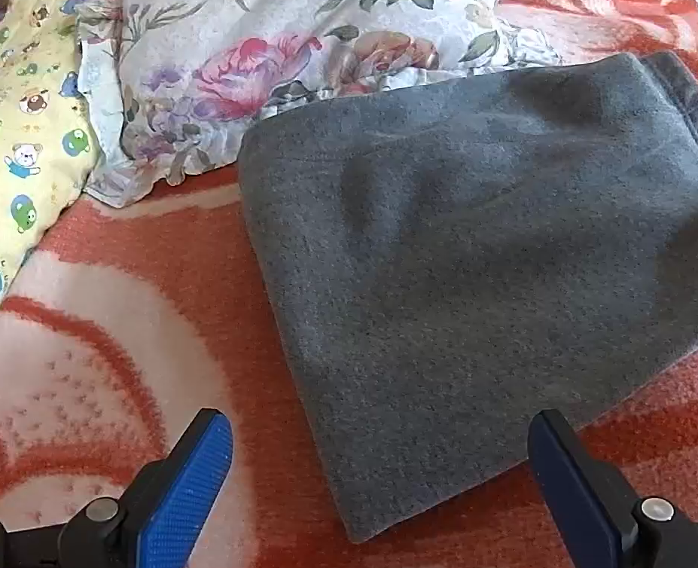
further back: point (403, 312) or point (333, 175)	point (333, 175)
grey pants in frame	1
point (28, 47) range from camera	368 mm
pixel of the floral pillow	(306, 33)
